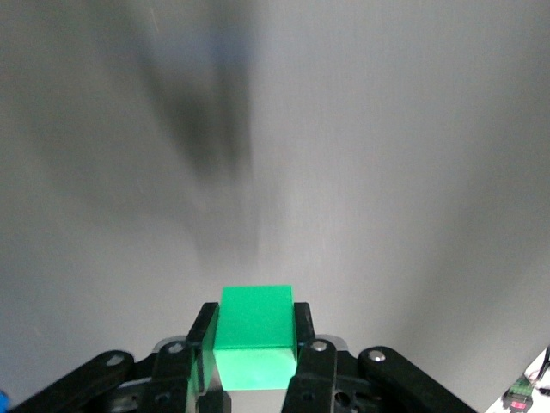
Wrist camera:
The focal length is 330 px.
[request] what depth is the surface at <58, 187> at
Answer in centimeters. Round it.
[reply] About 20 cm
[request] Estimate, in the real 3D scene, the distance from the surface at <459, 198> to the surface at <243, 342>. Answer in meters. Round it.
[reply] About 0.19 m
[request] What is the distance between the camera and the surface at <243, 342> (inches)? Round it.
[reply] About 5 in
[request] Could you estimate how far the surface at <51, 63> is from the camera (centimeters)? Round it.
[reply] About 16 cm
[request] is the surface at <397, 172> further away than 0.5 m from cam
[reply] No
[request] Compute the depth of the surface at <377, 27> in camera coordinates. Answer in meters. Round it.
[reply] About 0.16 m
